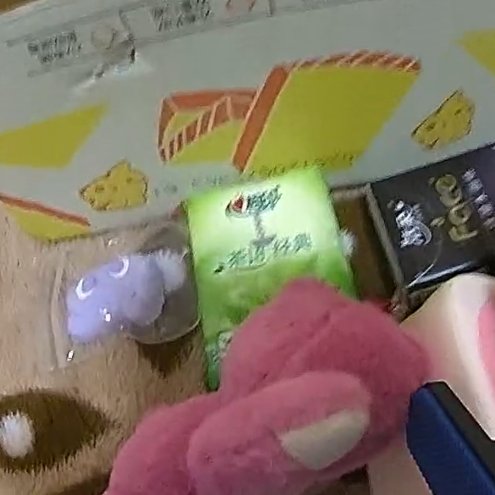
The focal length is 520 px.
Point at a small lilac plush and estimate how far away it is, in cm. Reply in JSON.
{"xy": [114, 294], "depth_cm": 19.3}
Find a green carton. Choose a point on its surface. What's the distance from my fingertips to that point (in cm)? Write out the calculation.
Where the fingertips would meet: pixel (198, 376), depth ≈ 13.1 cm
Green carton: pixel (266, 239), depth ≈ 17.7 cm
Ahead = object depth − fingertip depth = 17.7 − 13.1 = 4.6 cm
Right of the fingertips ≈ 2.3 cm
Down from the fingertips ≈ -3.5 cm
Distance = √(ahead² + right² + down²) = √(4.6² + 2.3² + (-3.5)²) = 6.2 cm
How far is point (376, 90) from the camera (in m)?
0.166
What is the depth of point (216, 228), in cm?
18.4
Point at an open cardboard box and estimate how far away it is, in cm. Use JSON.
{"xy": [256, 69], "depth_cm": 15.9}
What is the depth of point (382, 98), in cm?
16.9
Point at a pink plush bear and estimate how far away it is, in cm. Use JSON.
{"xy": [250, 434], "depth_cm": 10.0}
